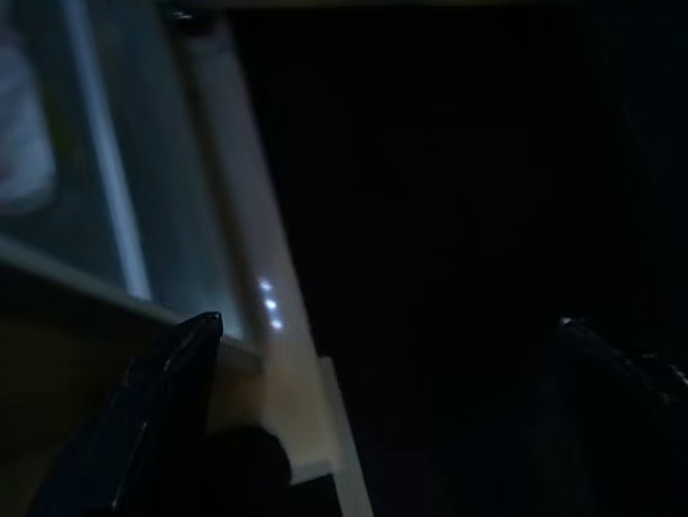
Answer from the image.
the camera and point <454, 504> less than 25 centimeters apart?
nope
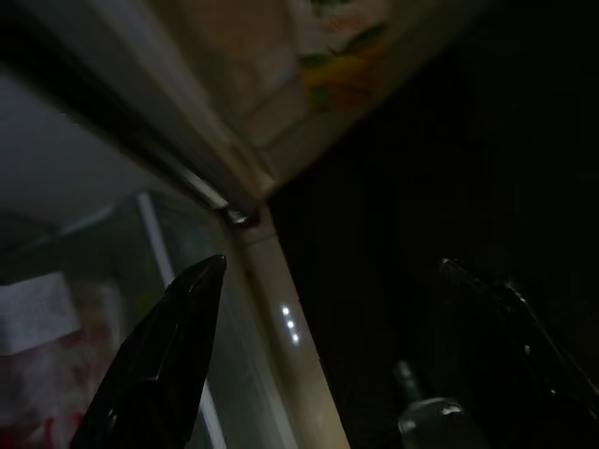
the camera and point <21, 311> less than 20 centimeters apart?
nope
